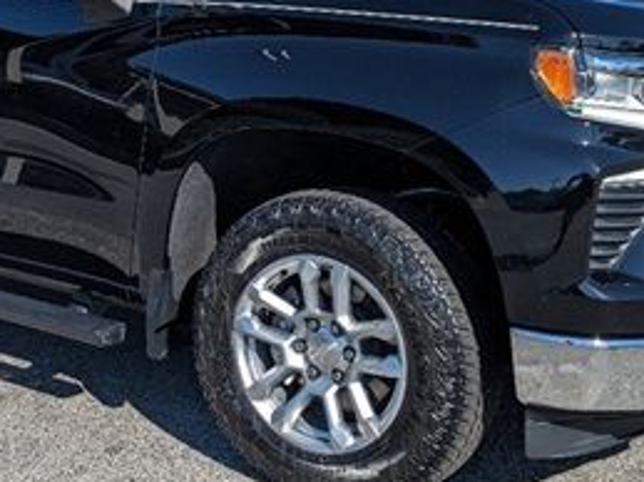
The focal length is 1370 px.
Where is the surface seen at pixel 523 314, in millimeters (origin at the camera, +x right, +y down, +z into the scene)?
(494, 180, 3486)

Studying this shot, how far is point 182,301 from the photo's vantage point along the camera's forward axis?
428cm

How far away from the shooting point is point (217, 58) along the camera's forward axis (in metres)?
3.83

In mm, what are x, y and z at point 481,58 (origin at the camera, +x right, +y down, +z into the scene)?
(395, -458, 3468)

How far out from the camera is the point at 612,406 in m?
3.49

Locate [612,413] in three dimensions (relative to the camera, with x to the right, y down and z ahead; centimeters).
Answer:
(72, 43, 353)

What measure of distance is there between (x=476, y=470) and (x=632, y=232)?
44.5 inches

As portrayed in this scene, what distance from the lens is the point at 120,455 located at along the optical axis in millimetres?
4194

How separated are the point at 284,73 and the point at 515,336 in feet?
3.03

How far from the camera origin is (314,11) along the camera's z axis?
368 centimetres

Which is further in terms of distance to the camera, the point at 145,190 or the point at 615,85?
the point at 145,190

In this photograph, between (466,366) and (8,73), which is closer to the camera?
(466,366)

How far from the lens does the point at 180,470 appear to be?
4.11 m

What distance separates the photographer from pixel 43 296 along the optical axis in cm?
460

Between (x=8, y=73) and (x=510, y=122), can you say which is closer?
(x=510, y=122)

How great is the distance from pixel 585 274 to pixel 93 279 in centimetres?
164

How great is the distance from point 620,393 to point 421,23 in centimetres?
104

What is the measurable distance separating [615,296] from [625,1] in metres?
0.74

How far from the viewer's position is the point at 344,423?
12.6 ft

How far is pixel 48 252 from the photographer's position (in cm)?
437

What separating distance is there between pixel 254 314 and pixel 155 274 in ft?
1.32
